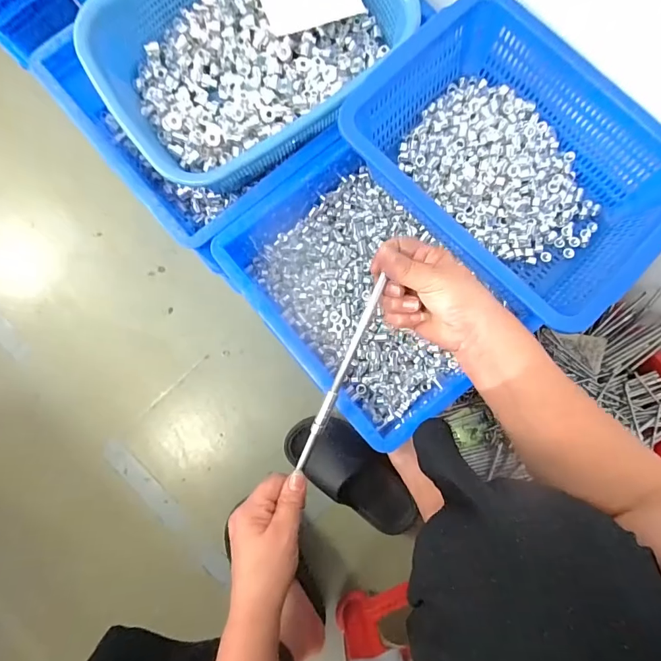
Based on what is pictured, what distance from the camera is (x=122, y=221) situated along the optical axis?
0.83 m

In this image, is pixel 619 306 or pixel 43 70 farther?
pixel 619 306

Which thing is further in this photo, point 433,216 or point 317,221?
point 317,221

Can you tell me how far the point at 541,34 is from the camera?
1.345 feet

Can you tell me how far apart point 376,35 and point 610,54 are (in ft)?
1.11

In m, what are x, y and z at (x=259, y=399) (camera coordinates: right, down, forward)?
(-0.128, 0.131, 0.756)

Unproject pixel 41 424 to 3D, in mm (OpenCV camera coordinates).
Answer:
(-526, 175, 780)

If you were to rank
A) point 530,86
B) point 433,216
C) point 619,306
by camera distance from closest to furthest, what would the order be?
point 433,216, point 530,86, point 619,306

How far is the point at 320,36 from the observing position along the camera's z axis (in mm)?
508

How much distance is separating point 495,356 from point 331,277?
0.24 m

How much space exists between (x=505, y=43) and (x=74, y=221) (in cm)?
80.0

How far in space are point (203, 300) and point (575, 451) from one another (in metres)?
0.66

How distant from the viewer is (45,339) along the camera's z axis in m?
0.81

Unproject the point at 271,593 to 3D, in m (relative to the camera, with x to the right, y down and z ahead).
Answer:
(-0.047, 0.219, 0.329)

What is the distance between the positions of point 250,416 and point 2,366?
0.47 m

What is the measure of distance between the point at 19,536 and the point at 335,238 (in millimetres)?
755

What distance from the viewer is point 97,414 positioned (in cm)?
79.4

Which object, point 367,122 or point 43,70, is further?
point 43,70

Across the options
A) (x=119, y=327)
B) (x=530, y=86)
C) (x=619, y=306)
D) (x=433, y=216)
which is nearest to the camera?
(x=433, y=216)

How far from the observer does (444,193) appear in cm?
45.3

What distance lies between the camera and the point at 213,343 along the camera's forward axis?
775 millimetres

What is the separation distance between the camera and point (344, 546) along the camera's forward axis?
0.69 meters

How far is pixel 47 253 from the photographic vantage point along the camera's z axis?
0.84 m
